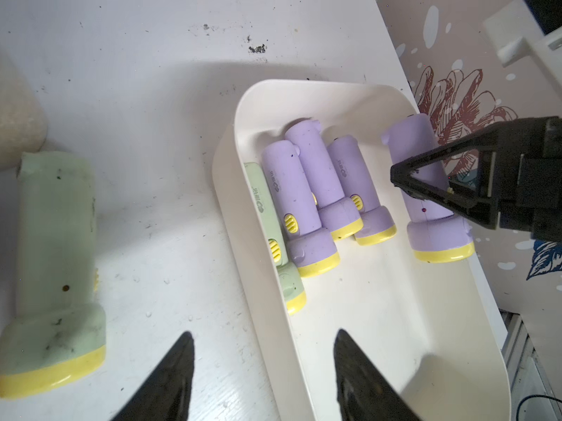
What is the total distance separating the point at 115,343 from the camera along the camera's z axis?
0.157 meters

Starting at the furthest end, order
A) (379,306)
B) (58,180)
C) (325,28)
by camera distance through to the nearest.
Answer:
(325,28) → (379,306) → (58,180)

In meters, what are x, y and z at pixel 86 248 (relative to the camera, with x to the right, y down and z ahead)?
(-0.116, 0.021, 0.133)

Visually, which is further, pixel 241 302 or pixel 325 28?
pixel 325 28

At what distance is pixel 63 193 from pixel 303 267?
0.179m

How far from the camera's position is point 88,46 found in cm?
17.9

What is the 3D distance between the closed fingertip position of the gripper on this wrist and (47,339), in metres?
0.109

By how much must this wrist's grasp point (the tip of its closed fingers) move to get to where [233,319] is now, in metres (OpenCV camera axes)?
(-0.035, 0.040, 0.109)

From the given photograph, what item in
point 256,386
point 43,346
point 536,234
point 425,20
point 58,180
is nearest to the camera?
point 43,346

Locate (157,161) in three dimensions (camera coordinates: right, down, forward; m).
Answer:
(-0.105, -0.039, 0.193)

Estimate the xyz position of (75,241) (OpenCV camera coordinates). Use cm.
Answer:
(-11.9, 1.7, 12.8)

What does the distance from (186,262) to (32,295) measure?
0.093 meters

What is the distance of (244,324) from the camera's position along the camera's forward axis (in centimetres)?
21.0

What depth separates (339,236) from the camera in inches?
9.46

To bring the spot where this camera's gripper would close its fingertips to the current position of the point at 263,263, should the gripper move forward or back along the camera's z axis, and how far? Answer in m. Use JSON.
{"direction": "forward", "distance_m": 0.065}

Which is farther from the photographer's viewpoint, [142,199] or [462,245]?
[462,245]

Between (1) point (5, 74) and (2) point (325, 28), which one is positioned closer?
(1) point (5, 74)

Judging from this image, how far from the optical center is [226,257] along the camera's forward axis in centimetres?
21.1

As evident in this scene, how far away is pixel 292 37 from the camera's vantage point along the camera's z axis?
1.039 feet

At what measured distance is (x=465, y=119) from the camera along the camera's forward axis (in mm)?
495

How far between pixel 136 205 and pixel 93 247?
4.7 cm

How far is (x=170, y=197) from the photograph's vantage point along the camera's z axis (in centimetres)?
19.4

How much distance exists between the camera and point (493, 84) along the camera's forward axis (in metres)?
0.449

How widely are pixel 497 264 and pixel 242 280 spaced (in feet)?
1.956

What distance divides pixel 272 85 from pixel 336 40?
0.266 m

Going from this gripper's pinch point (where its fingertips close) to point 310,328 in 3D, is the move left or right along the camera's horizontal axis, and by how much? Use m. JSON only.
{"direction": "right", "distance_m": 0.037}

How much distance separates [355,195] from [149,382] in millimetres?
248
